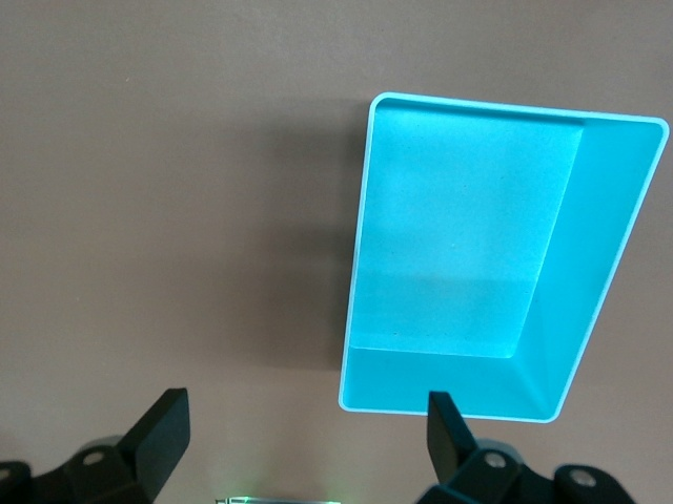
Must the jaws be moved left so they line up with the blue box at (x=498, y=209)? (yes/no)
no
in gripper-cam coordinates, is the blue box at (x=498, y=209) an up move or a down move?
Needs to go up.
From this vantage point, how far off is the blue box at (x=498, y=209)?
It's roughly 18 in from the lens.
